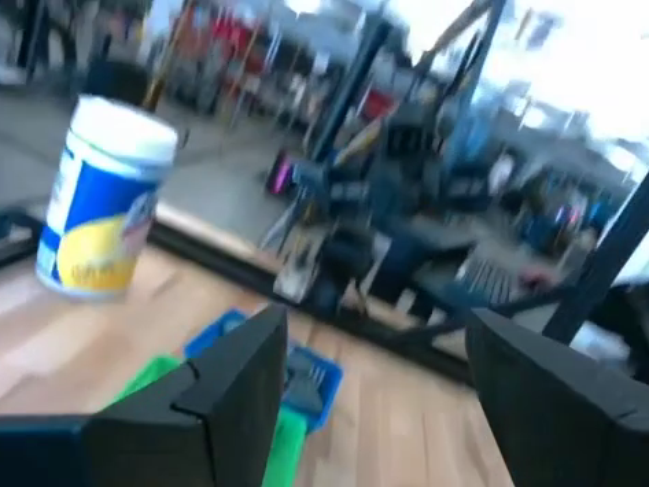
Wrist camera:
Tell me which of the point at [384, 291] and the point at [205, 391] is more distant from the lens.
point at [384, 291]
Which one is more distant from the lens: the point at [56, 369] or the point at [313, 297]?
point at [313, 297]
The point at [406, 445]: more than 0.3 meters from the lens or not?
yep
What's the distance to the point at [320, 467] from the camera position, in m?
0.496
